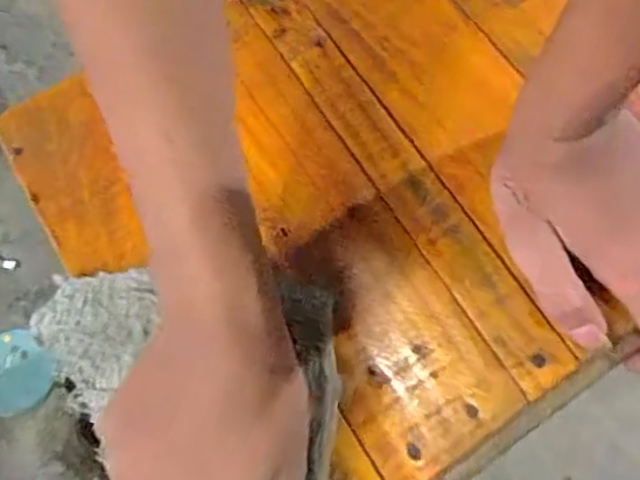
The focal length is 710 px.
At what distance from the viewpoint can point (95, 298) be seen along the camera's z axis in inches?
12.84

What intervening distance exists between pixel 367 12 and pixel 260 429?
9.43 inches

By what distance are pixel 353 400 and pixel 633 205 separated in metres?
0.156

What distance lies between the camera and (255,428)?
0.276 metres

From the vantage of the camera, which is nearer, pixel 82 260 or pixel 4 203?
pixel 82 260

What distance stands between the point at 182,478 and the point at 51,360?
542 mm

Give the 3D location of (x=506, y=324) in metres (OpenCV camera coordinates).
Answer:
(0.087, 0.038, 0.342)

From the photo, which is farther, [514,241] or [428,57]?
[428,57]

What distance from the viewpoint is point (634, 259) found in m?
0.331

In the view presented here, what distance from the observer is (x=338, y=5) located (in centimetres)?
39.8

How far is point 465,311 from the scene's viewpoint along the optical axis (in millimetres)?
345

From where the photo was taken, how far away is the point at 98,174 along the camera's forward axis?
0.361m

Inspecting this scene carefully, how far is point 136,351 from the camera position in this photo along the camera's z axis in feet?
1.062

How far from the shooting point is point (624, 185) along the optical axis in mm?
330

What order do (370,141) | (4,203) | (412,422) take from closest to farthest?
(412,422)
(370,141)
(4,203)

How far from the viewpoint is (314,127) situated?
0.372 m

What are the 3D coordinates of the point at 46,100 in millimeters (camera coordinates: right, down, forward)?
(-148, -76, 371)

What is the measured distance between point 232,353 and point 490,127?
0.192 m

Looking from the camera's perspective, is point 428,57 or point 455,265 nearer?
point 455,265

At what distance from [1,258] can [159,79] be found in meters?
0.667

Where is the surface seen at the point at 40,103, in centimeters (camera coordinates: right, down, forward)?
(-15.1, -7.4, 37.0)

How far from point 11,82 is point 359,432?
79.6 centimetres

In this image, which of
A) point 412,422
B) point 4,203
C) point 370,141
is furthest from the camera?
point 4,203
